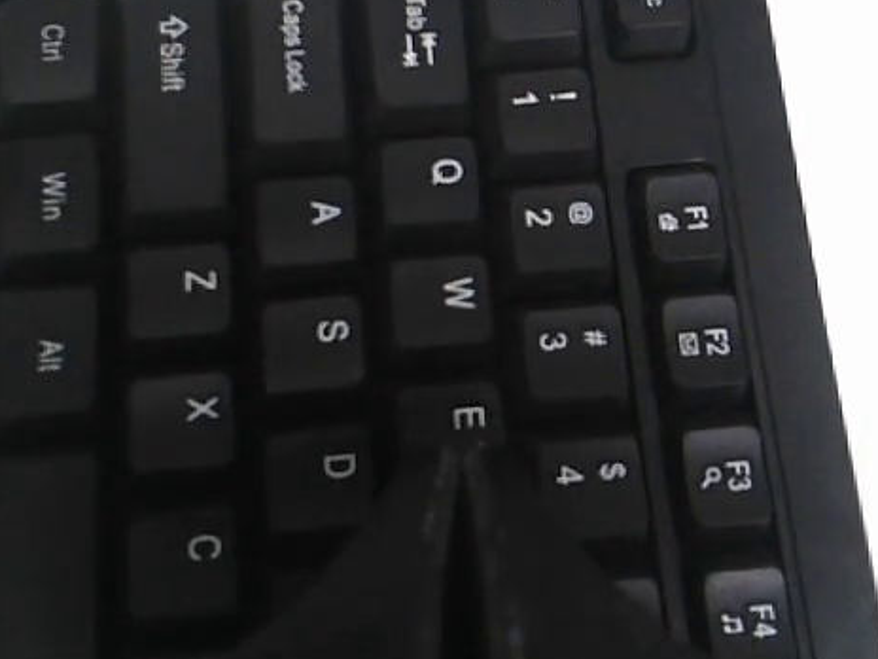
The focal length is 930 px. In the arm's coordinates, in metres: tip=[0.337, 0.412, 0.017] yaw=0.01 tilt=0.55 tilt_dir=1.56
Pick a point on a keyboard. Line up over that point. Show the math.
Keyboard: at (256, 226)
Spot straight below the gripper: (457, 560)
Error right in the image ≈ -0.030 m
Error up in the image ≈ 0.046 m
Image right, in the arm's axes = (cos(yaw), sin(yaw)) = (cos(0.01), sin(0.01)) = (1.000, 0.010)
Image up, in the arm's axes = (-sin(yaw), cos(yaw)) = (-0.010, 1.000)
Move = error right × image right + error up × image up = -0.030 × (1.000, 0.010) + 0.046 × (-0.010, 1.000) = (-0.030, 0.046) m
Goal = tip + move = (0.337, 0.412) + (-0.030, 0.046) = (0.307, 0.458) m
Distance to move = √((-0.030)² + 0.046²) = 0.055 m
Lined up before moving (within 0.02 m)? 0.055 ≥ 0.02, so no
